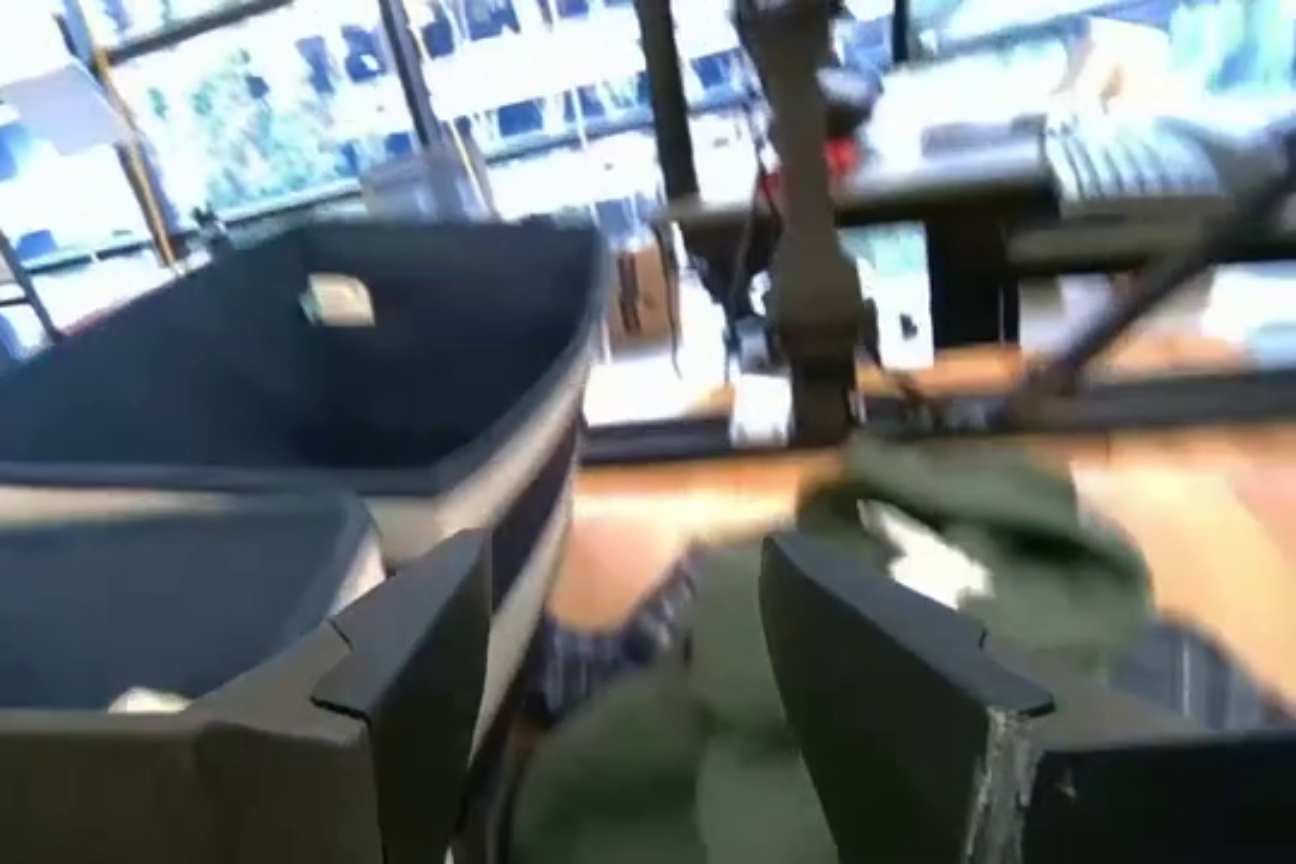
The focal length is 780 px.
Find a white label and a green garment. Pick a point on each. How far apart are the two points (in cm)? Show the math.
White label: pixel (334, 301), depth ≈ 63.3 cm
Green garment: pixel (666, 781), depth ≈ 26.3 cm
Difference in the image plane ≈ 31.0 cm
Depth difference = 63.3 - 26.3 = 37.0 cm
Straight-line distance = √(difference in the image plane² + depth difference²) = √(31.0² + 37.0²) = 48.3 cm
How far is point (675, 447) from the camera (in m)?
0.73
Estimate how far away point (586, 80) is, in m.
2.91
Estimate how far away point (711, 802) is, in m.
0.23
